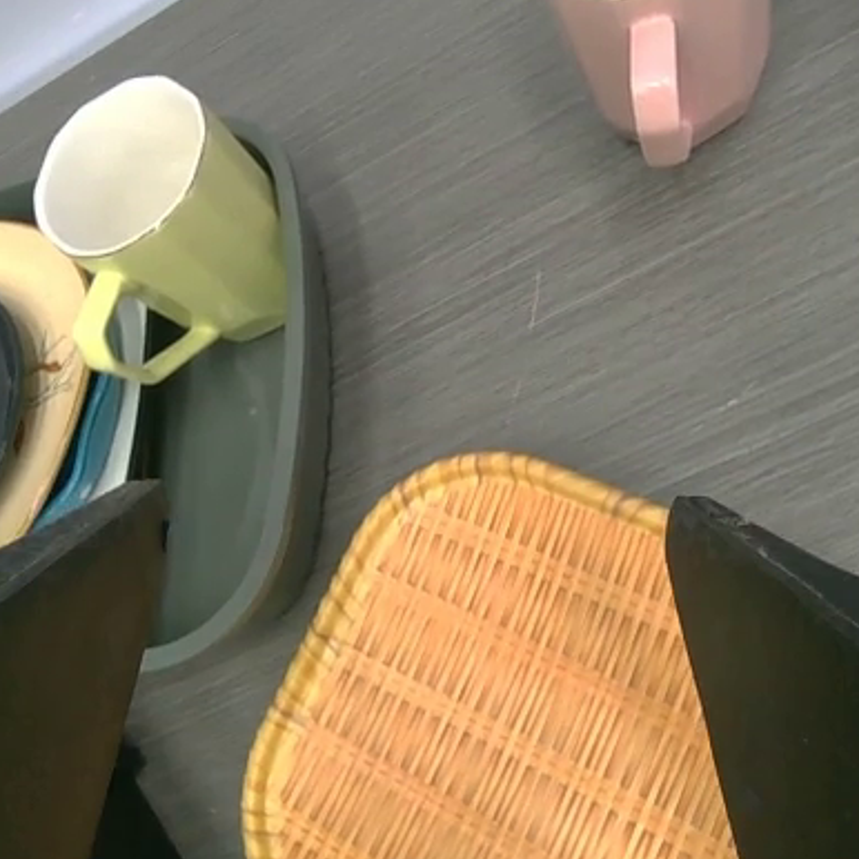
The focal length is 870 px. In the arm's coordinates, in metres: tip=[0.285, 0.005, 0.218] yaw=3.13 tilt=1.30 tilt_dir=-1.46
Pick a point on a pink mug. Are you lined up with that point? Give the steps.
Pink mug: pixel (664, 34)
Spot straight below the gripper: (627, 653)
Offset right in the image ≈ 0.046 m
Offset up in the image ≈ 0.187 m
Image right, in the arm's axes = (cos(yaw), sin(yaw)) = (cos(3.13), sin(3.13)) = (-1.000, 0.012)
Image up, in the arm's axes = (-sin(yaw), cos(yaw)) = (-0.012, -1.000)
Move = offset right * image right + offset up * image up = 0.046 * (-1.000, 0.012) + 0.187 * (-0.012, -1.000) = (-0.048, -0.186) m
Goal = tip + move = (0.285, 0.005) + (-0.048, -0.186) = (0.237, -0.181) m
Length of the move = sqrt((-0.048)^2 + (-0.186)^2) = 0.192 m
Lined up (within 0.02 m)? 0.192 >= 0.02, so no
